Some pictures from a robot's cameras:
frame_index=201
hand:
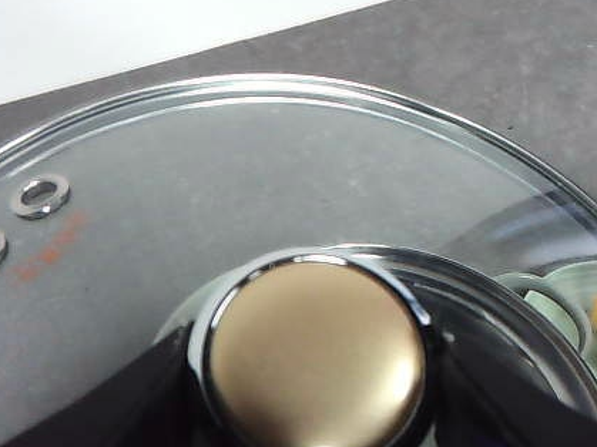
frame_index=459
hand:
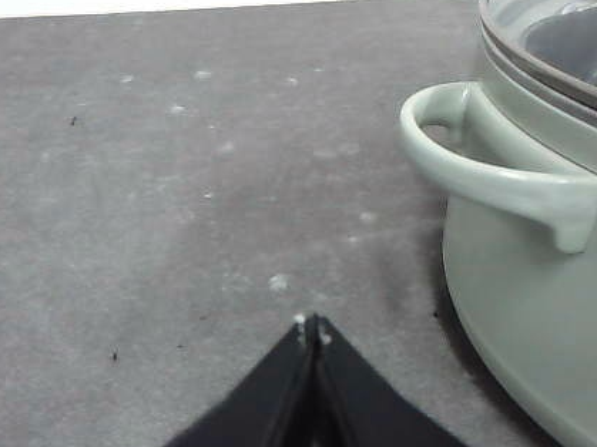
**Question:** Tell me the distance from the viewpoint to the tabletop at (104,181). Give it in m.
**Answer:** 0.420 metres.

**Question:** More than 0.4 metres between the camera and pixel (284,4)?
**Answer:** Yes.

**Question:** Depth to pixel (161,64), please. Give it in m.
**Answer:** 0.586 metres.

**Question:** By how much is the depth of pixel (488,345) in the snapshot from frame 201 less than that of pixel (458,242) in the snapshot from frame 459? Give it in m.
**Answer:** 0.078 metres.

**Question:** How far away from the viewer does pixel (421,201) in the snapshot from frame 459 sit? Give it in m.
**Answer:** 0.384 metres.

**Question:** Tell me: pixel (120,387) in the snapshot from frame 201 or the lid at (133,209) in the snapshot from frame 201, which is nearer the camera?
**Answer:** Pixel (120,387) in the snapshot from frame 201.

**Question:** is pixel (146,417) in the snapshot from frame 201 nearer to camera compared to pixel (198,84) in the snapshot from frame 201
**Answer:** Yes.

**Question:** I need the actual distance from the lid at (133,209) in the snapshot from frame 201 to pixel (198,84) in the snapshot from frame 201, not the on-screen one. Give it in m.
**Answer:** 0.045 metres.

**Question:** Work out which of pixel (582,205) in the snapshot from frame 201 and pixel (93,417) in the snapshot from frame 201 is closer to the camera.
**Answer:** Pixel (93,417) in the snapshot from frame 201.

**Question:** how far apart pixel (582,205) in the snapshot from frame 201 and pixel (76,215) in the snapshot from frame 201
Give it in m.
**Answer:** 0.154 metres.

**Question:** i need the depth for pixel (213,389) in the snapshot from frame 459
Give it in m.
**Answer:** 0.275 metres.

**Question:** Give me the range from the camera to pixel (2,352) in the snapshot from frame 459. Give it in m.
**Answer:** 0.298 metres.

